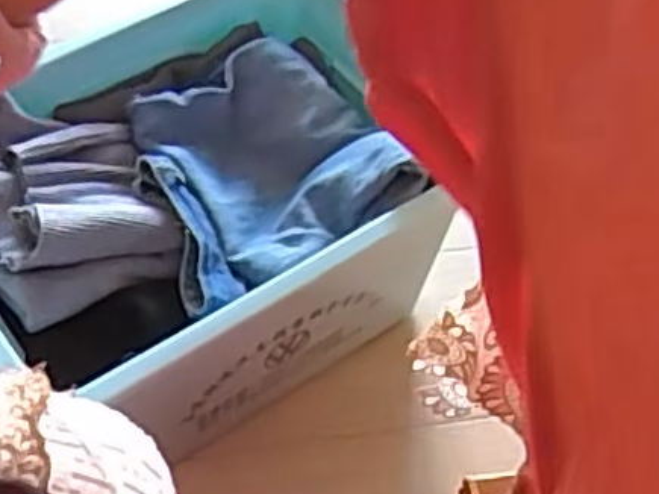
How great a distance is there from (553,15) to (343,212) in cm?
62.8

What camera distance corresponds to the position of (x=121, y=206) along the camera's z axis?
0.82 m

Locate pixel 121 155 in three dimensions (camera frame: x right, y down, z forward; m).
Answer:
(-0.183, -0.081, 0.868)

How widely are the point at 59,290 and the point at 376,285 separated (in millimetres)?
282

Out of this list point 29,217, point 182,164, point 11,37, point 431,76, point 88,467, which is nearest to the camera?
point 11,37

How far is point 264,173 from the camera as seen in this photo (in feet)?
2.99

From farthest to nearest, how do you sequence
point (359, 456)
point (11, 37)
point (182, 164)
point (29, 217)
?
point (359, 456)
point (182, 164)
point (29, 217)
point (11, 37)

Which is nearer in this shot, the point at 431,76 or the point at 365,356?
the point at 431,76

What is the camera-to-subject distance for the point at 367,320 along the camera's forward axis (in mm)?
959

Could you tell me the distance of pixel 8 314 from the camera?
2.535 feet

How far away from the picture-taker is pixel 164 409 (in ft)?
2.69

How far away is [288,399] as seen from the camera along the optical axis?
3.275 feet

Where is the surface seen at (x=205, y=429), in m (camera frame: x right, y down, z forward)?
(-0.116, 0.170, 0.918)

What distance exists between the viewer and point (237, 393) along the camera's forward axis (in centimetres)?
89.3

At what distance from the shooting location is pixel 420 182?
80.0 cm

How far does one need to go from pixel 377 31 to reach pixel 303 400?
72.0 cm

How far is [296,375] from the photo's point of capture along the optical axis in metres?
0.95

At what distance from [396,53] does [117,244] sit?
1.655 ft

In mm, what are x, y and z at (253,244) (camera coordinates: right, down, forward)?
(-64, -2, 834)

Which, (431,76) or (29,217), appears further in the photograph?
(29,217)

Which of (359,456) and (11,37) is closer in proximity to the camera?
(11,37)

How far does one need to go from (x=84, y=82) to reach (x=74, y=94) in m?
0.01
